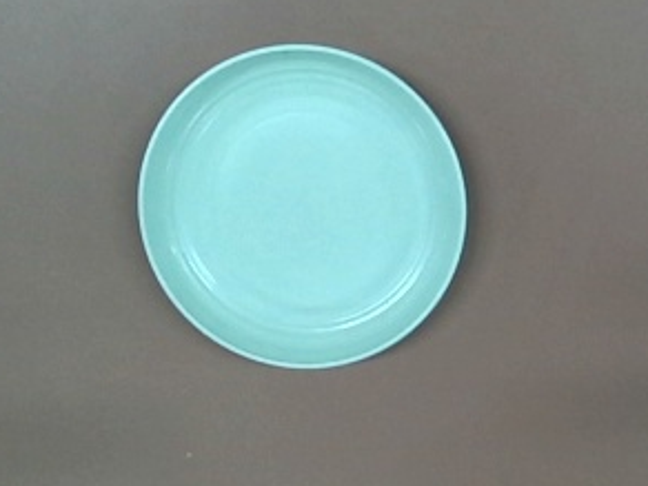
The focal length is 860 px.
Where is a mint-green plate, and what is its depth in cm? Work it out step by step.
Position in the image: (302, 196)
Edge pixels: (138, 206), (464, 206)
Span in the image = 464 - 138 = 326 px
True span ≈ 19.9 cm
Distance = focal length × true span / span in the image = 860 × 19.9 / 326 = 52.5 cm
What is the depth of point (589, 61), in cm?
52.8
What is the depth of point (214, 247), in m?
0.544
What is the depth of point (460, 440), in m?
0.585
